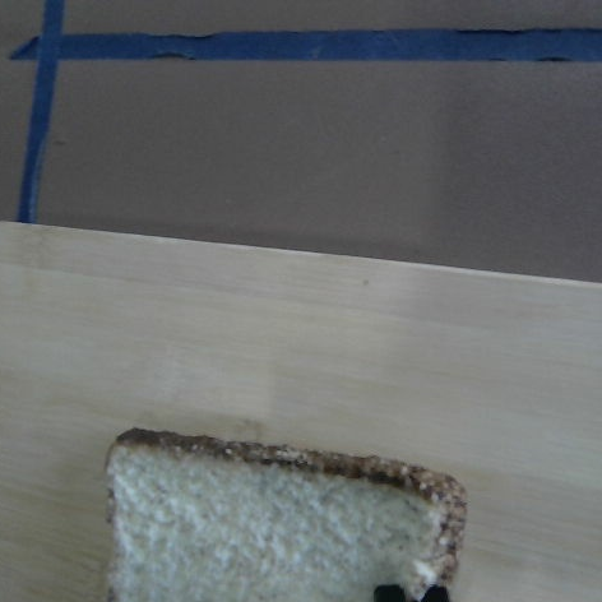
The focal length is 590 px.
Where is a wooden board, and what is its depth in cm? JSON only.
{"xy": [594, 413], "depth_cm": 15.9}
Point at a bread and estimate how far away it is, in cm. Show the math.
Pixel: (226, 526)
Edges: (111, 521), (463, 521)
Apparent size = 463 - 111 = 352 px
Actual size ≈ 9.8 cm
Depth = focal length · actual size / apparent size = 590 · 9.8 / 352 = 16.4 cm
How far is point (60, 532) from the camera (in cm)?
20.6
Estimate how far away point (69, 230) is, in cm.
21.2
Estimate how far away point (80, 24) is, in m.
0.227
